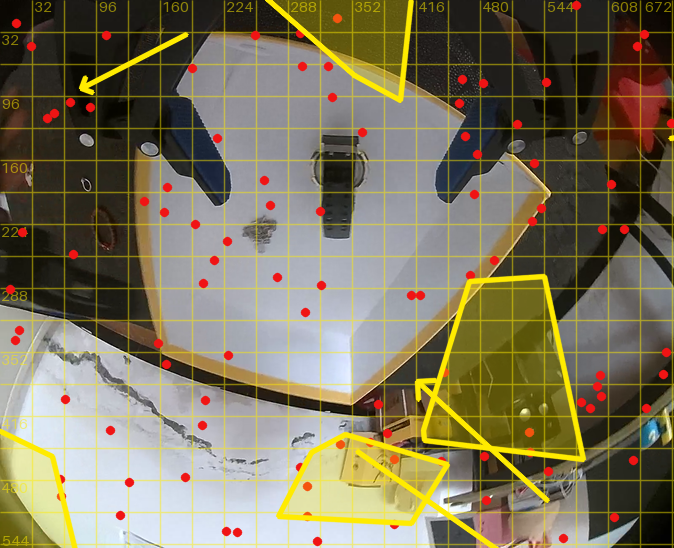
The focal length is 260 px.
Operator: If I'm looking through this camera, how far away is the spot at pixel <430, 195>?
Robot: 230 mm
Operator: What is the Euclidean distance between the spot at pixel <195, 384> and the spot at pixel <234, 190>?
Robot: 1529 mm
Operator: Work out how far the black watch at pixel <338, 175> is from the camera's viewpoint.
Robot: 167 mm
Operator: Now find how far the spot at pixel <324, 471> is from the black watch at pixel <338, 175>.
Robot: 1593 mm
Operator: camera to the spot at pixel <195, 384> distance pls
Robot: 1320 mm
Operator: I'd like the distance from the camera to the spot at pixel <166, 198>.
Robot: 169 mm
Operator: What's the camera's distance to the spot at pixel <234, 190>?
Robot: 234 mm
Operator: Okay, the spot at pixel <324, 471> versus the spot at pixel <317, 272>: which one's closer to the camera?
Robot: the spot at pixel <317, 272>
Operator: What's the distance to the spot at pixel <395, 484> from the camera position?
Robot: 1210 mm
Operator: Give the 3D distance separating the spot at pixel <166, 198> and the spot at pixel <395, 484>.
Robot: 1815 mm
